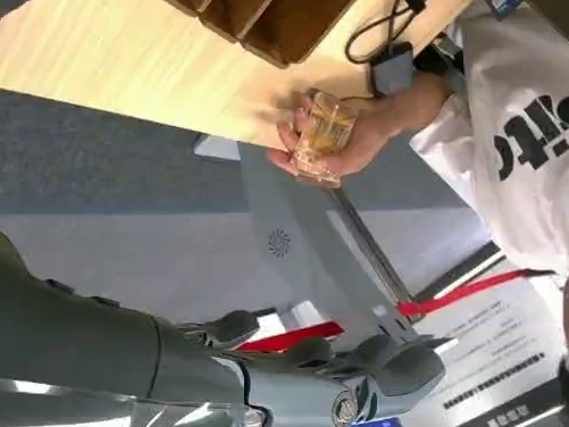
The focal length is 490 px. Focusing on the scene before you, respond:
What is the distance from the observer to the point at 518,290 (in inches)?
283.91

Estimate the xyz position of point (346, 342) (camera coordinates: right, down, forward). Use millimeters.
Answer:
(188, 385, 1454)

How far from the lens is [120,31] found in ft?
1.277

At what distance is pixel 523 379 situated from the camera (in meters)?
7.205

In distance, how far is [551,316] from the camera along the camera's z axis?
6.995m

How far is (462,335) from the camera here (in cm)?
761.1

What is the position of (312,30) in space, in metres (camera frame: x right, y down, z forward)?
(0.017, -0.106, 0.285)

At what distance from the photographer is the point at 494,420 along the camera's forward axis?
7.421m

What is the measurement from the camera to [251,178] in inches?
66.69

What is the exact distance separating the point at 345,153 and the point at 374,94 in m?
0.094

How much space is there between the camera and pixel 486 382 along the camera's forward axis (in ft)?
24.500

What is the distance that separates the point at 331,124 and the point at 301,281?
1.019m

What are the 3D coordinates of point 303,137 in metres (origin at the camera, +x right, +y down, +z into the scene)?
(0.024, -0.088, 0.578)

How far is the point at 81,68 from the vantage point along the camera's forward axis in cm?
39.9
